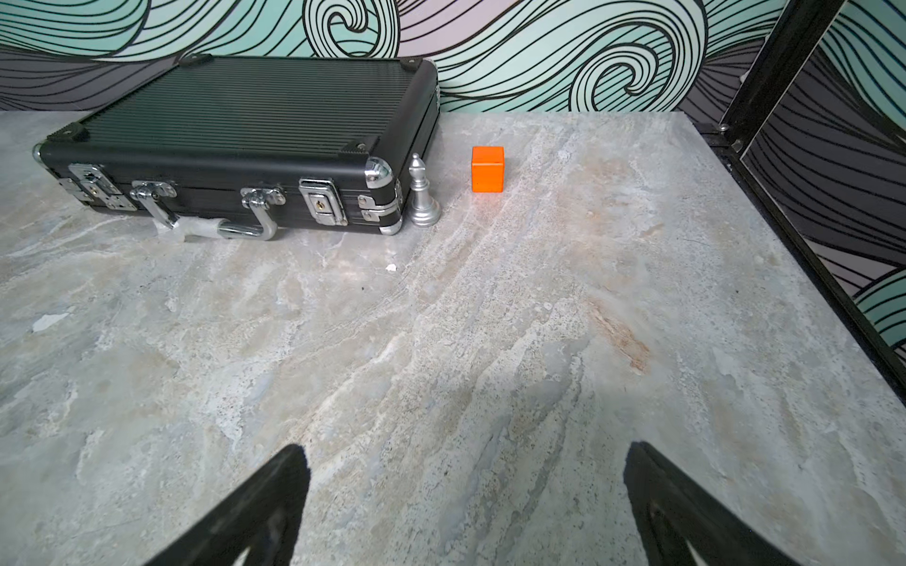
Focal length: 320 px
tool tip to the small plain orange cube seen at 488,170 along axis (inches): 9
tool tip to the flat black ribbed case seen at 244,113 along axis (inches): 10
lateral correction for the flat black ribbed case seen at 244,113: left
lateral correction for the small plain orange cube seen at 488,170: right
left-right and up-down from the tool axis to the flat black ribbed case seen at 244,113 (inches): left 8 / up 3
